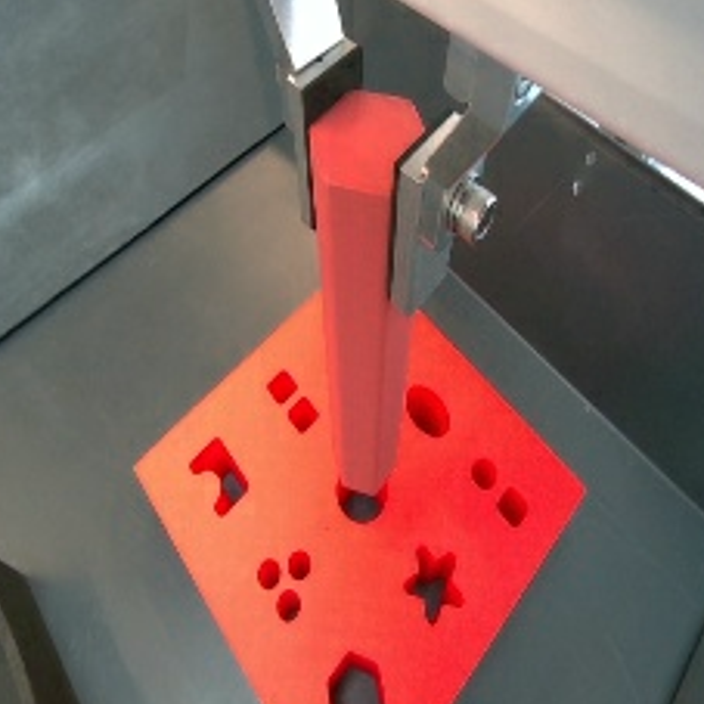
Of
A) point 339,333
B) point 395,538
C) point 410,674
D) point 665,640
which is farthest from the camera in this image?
point 665,640

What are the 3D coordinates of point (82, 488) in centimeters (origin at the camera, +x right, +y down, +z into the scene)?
(-21.9, 8.3, 38.7)

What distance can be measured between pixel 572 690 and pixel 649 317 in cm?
20.1

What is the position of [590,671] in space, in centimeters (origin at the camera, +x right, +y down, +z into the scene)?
(16.6, 16.7, 33.9)

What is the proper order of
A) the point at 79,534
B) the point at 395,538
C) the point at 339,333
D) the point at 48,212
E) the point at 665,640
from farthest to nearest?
the point at 48,212, the point at 79,534, the point at 665,640, the point at 395,538, the point at 339,333

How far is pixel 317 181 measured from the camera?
0.128 m

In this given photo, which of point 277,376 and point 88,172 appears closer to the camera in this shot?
point 277,376

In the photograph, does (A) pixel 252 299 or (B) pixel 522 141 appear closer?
(B) pixel 522 141

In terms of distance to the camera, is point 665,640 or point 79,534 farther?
point 79,534

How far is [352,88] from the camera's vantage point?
137mm

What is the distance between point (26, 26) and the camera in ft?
1.411

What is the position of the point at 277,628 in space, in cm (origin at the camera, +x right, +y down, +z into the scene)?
(-4.7, 12.9, 30.2)

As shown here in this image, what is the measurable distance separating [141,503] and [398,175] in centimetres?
34.2

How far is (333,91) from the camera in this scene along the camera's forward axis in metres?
0.133

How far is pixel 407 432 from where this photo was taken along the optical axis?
35.8 cm

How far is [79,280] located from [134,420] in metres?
0.143

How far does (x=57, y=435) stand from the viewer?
0.406 meters

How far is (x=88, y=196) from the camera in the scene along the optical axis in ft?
1.544

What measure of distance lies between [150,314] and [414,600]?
0.312m

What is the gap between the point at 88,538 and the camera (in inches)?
14.61

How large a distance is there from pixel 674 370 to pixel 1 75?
1.927ft

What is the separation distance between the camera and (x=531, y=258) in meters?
0.396

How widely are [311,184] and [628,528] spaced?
359 mm
